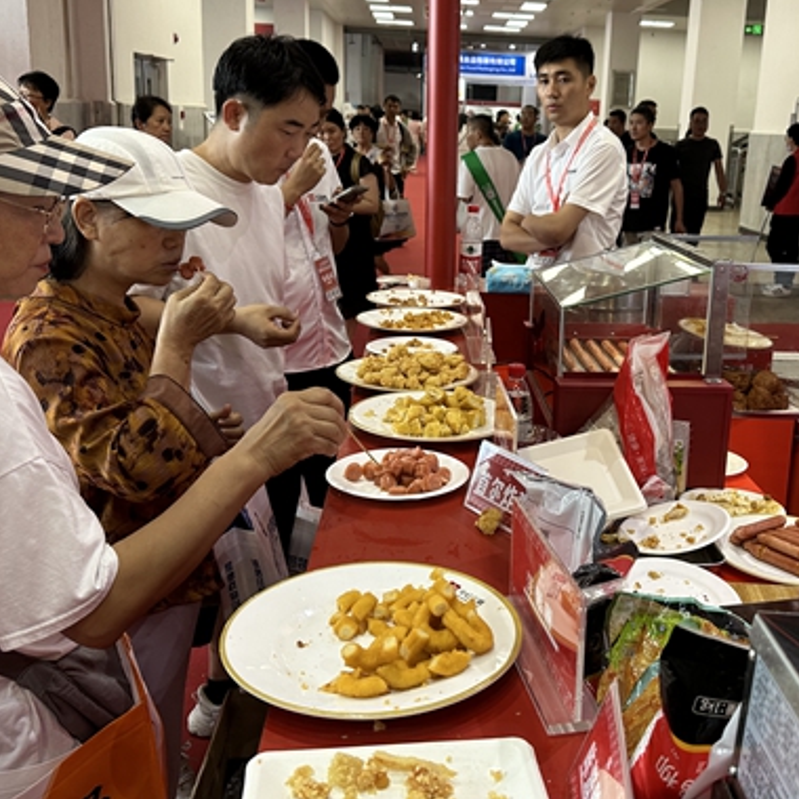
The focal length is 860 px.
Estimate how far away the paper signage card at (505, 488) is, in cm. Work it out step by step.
Edge pixels: (514, 453), (480, 522)
Real size ≈ 15.9 cm
Apparent size = √((514 - 480)² + (522 - 453)²) = 77 px
Depth = focal length × real size / apparent size = 860 × 15.9 / 77 = 177.6 cm
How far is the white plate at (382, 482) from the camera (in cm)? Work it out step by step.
Edge pixels: (325, 474), (469, 473)
Real size ≈ 34.1 cm
Apparent size = √((469 - 325)² + (474 - 473)²) = 144 px
Depth = focal length × real size / apparent size = 860 × 34.1 / 144 = 203.7 cm
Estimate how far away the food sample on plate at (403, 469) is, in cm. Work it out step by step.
Edge pixels: (343, 476), (447, 469)
Real size ≈ 24.8 cm
Apparent size = √((447 - 343)² + (476 - 469)²) = 104 px
Depth = focal length × real size / apparent size = 860 × 24.8 / 104 = 205.1 cm
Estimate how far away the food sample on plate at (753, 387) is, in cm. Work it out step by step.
Edge pixels: (733, 390), (788, 390)
Real size ≈ 19.9 cm
Apparent size = 788 - 733 = 55 px
Depth = focal length × real size / apparent size = 860 × 19.9 / 55 = 311.2 cm
